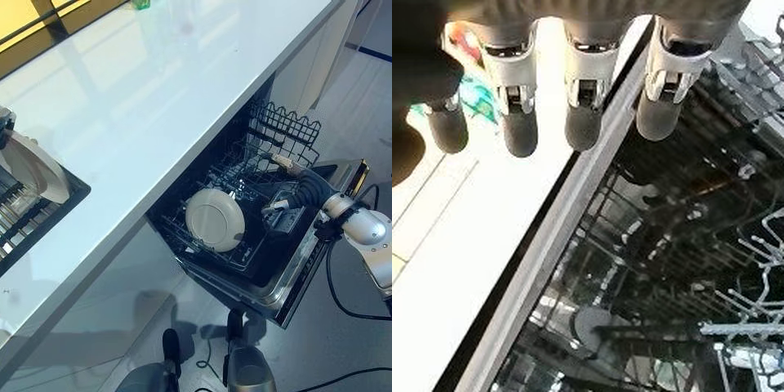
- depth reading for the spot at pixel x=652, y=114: 7 inches
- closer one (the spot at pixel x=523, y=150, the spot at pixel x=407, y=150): The spot at pixel x=407, y=150
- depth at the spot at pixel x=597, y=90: 7 inches
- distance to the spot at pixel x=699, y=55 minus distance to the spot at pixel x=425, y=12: 4 inches
